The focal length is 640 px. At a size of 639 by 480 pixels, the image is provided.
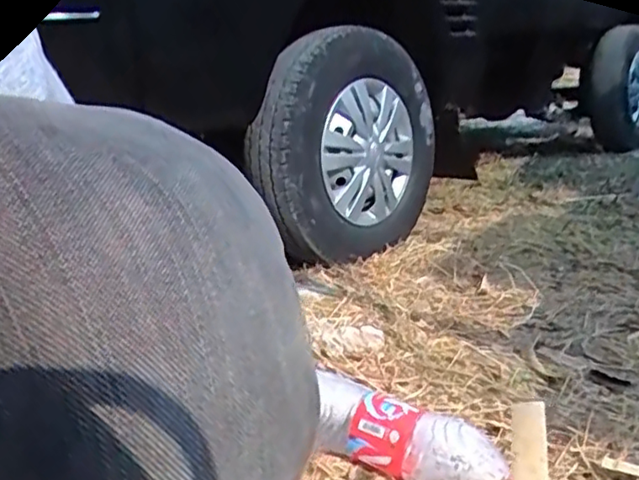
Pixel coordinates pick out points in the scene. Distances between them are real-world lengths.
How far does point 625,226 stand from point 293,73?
35.51 inches

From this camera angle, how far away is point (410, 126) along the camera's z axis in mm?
1595

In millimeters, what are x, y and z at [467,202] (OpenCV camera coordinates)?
(480, -121, 2059)

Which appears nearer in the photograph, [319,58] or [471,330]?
[471,330]

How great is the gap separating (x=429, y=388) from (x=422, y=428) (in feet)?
0.752

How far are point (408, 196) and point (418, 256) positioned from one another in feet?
0.553

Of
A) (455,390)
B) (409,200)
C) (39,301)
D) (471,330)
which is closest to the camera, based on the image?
(39,301)

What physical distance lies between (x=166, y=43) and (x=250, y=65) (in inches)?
11.31

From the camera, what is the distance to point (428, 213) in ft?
6.623

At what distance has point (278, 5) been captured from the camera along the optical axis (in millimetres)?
1371

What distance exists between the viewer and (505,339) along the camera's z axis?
107.3 centimetres

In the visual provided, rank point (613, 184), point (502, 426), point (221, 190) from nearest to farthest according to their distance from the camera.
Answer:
point (221, 190)
point (502, 426)
point (613, 184)

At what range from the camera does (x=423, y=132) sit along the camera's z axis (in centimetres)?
164.7

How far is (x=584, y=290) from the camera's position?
3.997ft

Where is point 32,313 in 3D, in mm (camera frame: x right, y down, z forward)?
(-51, 13, 113)

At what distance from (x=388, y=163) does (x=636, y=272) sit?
23.84 inches

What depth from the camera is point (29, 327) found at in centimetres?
11.2

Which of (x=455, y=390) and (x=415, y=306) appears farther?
(x=415, y=306)

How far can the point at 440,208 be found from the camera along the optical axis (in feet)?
6.735

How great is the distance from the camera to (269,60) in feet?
4.457

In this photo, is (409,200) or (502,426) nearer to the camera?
(502,426)

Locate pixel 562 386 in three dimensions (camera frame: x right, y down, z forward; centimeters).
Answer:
(35.0, 21.1, 92.0)

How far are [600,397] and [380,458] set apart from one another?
35.2 cm
